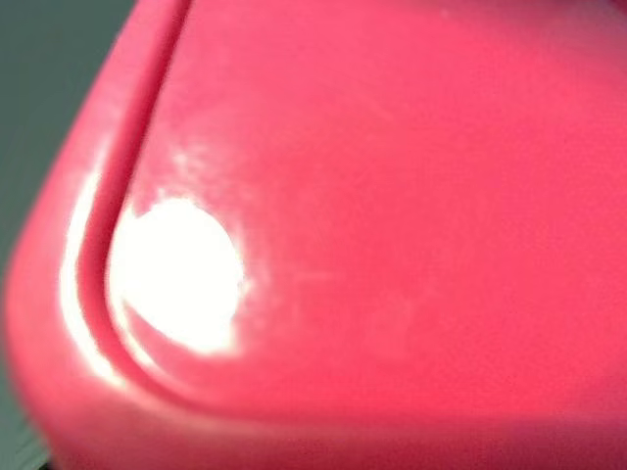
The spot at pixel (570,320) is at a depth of 4.3 cm.
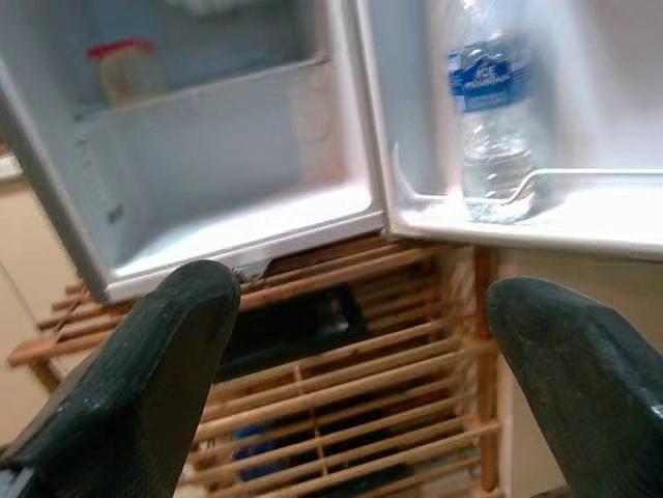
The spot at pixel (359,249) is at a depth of 55.0 cm.
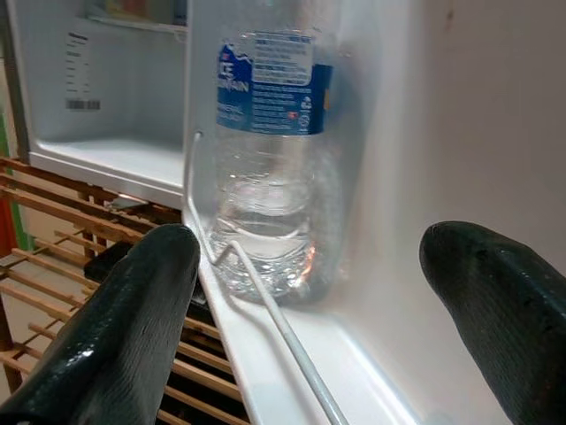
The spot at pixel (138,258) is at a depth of 7.3 cm.
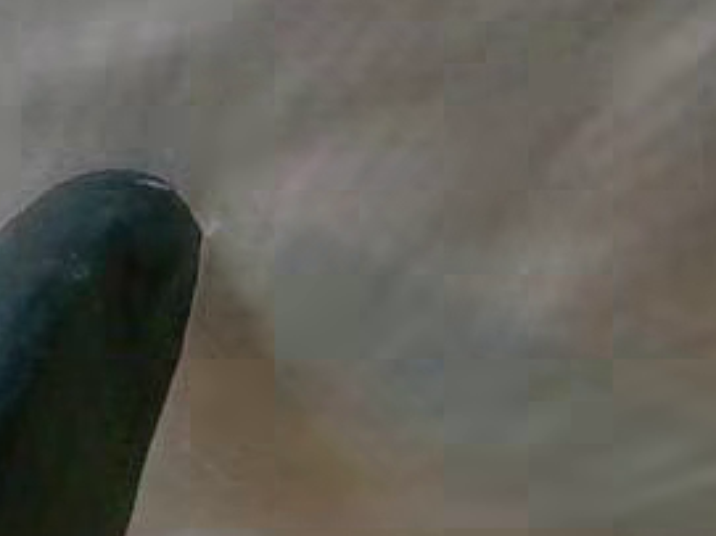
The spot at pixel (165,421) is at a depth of 11.8 cm.
